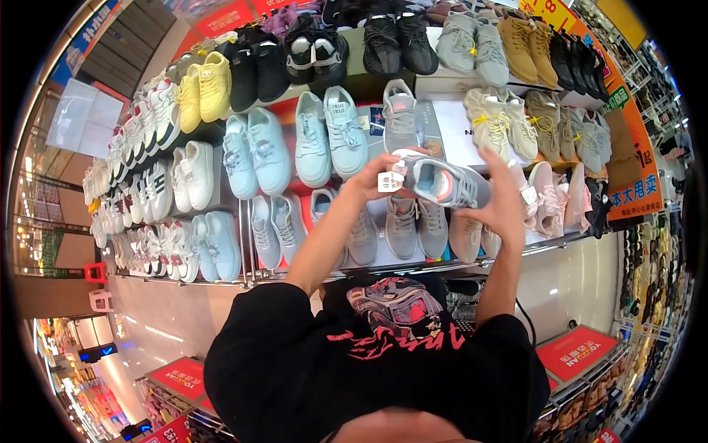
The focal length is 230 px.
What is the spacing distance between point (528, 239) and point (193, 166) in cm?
113.8

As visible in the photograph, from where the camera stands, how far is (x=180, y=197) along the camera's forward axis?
1.959ft

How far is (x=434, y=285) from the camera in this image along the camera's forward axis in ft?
1.79

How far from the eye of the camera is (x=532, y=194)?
496 millimetres

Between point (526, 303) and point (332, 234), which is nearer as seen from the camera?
point (332, 234)

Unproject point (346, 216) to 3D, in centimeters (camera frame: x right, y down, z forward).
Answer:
(-1.8, -1.0, 44.4)

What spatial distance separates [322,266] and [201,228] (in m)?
0.54

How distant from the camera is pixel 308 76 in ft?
1.60

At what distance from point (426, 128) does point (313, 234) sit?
41.2 centimetres

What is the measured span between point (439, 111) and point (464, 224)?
33.1cm

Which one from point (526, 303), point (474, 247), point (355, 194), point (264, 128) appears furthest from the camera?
point (526, 303)

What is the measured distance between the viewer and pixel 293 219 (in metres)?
0.64

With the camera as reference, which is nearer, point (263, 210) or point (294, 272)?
point (294, 272)

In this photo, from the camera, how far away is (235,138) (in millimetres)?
522

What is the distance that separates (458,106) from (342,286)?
23.93 inches

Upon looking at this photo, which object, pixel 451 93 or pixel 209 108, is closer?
pixel 209 108

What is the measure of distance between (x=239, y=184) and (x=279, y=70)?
0.33 meters

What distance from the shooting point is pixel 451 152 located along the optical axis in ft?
1.81

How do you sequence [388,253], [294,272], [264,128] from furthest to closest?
1. [388,253]
2. [264,128]
3. [294,272]

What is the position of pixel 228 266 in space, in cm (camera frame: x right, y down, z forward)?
(-42.4, 15.3, 66.4)

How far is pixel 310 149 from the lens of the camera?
535mm

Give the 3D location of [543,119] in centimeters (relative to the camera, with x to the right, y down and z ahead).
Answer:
(58.4, -31.5, 46.8)

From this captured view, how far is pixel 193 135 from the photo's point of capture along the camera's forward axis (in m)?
0.56
